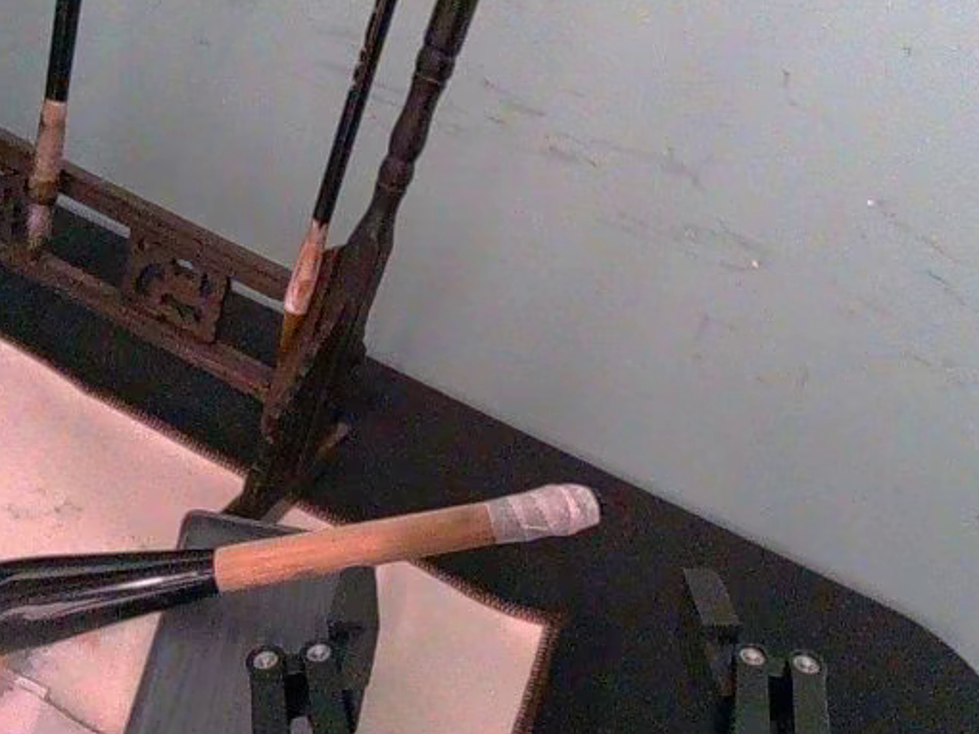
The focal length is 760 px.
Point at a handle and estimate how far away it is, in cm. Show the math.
Location: (561, 510)
Edge pixels: (213, 567), (597, 504)
Apparent span = sqrt((597 - 213)^2 + (567 - 504)^2) = 389 px
Physical span: about 11.5 cm
Distance from the camera = focal length * physical span / apparent span = 760 * 11.5 / 389 = 22.5 cm
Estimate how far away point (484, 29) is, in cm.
41.1
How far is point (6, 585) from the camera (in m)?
0.200
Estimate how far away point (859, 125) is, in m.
0.378
